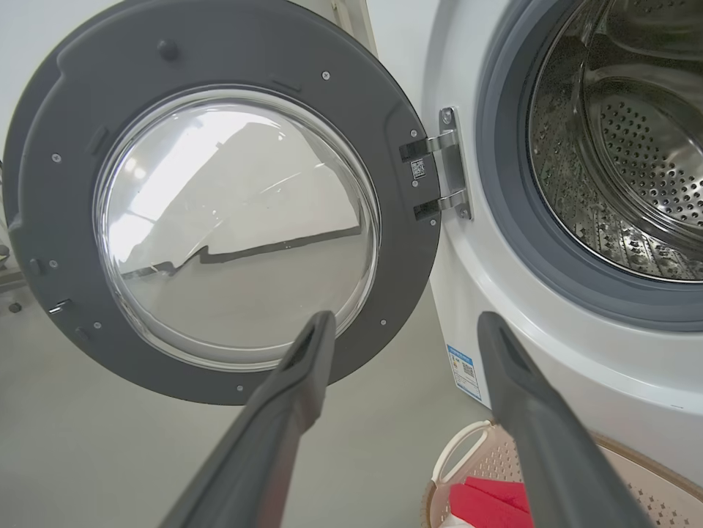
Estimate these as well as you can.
Which is the more distant of the point at (161, 113) and the point at (497, 249)?
the point at (497, 249)
What's the distance from my viewpoint to the basket at (666, 491)?
317 mm
What's the camera's distance to the point at (135, 347)?
397 mm
Who's farther from the camera here, the point at (597, 48) or the point at (638, 436)?
the point at (597, 48)
Give the depth of the point at (623, 39) relative to the camera.
438 mm
how far is the point at (135, 347) from the basket at (666, 491) in real life
569 mm
Guess how far the point at (520, 251) is from the lens.
393 mm
If you stretched a string from the point at (597, 48) straight to the point at (638, 436), how long would it be?
515 mm
